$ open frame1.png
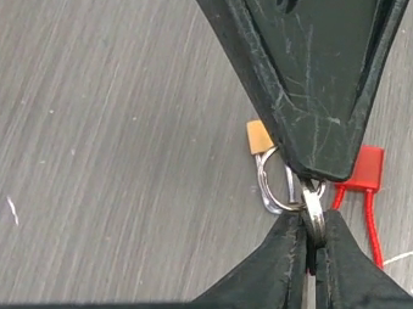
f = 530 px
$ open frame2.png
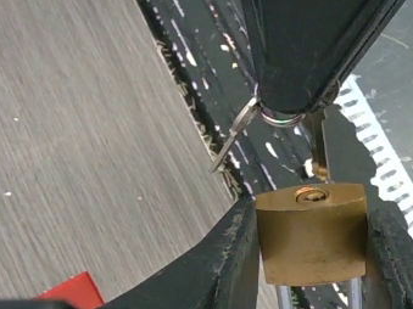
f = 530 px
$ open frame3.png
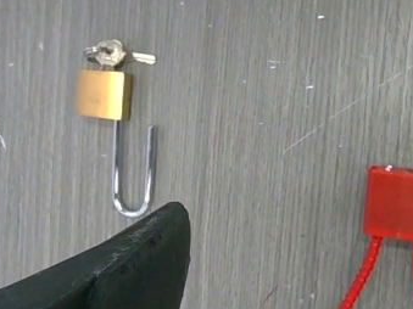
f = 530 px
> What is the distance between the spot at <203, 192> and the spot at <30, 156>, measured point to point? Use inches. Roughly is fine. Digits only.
5
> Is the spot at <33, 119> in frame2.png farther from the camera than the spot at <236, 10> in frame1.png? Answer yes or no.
yes
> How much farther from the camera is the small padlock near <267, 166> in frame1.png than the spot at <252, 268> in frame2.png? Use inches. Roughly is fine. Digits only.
10
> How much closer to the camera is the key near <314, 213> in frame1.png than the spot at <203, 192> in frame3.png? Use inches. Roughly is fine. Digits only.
7
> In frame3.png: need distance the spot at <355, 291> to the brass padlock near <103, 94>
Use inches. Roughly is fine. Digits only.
7
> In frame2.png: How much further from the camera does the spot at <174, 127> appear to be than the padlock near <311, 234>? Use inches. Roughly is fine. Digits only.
10
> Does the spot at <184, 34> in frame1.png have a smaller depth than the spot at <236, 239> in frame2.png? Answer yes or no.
no
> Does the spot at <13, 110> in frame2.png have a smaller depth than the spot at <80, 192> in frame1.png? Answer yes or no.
yes
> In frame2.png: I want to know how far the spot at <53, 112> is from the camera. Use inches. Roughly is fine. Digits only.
15
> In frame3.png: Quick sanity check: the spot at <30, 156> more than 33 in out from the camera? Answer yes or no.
no
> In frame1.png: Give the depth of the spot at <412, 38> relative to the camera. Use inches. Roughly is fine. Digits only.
16
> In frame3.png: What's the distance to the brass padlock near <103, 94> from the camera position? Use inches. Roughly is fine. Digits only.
12
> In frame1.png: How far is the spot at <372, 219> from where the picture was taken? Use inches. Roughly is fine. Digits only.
14
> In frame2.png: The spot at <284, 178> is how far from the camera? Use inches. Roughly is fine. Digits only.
15
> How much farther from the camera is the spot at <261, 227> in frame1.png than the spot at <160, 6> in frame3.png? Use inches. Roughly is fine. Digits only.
3
